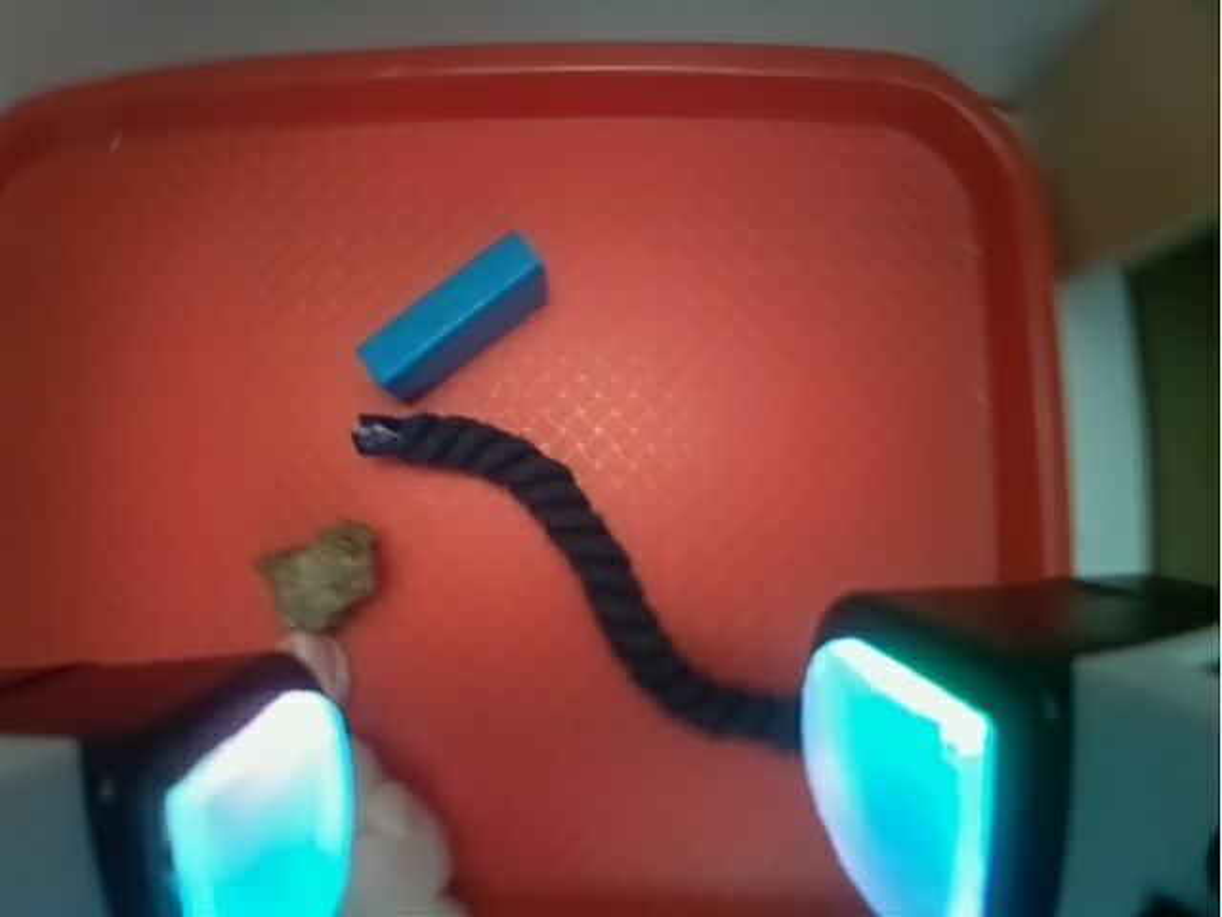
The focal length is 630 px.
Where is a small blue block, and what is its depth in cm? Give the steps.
Position in the image: (426, 344)
Opposite edges: (376, 381), (538, 259)
Apparent size = sqrt((538 - 376)^2 + (381 - 259)^2) = 203 px
Physical size: about 6.1 cm
Depth = focal length * physical size / apparent size = 630 * 6.1 / 203 = 18.9 cm
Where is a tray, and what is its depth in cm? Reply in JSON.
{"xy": [787, 362], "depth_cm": 21.3}
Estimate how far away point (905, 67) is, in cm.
21.1
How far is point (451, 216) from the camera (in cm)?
21.7
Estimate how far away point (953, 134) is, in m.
0.21
